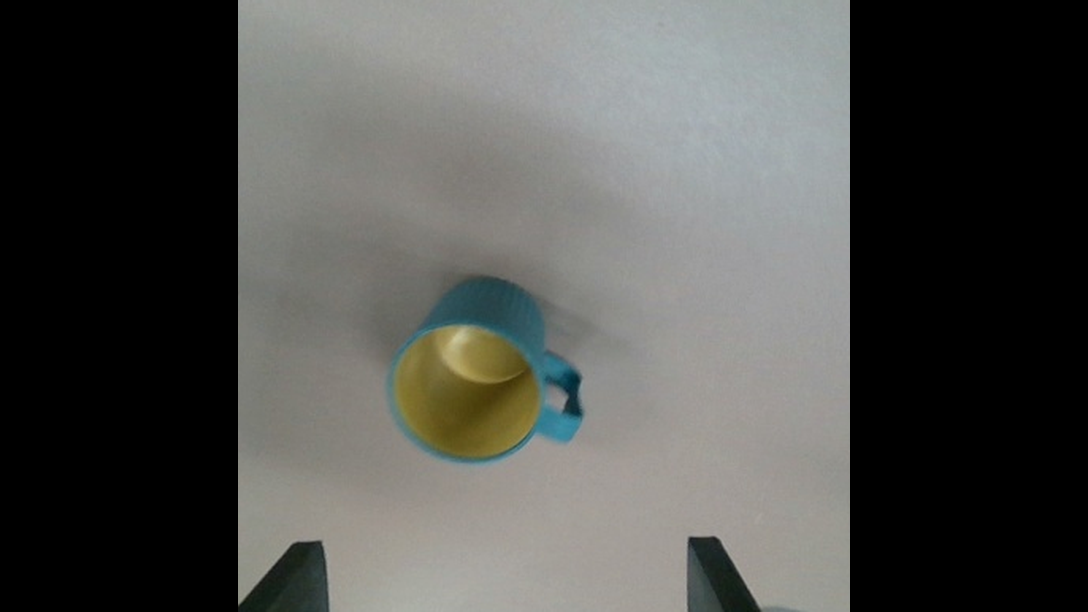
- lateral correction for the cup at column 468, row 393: left
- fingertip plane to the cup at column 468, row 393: 24 cm
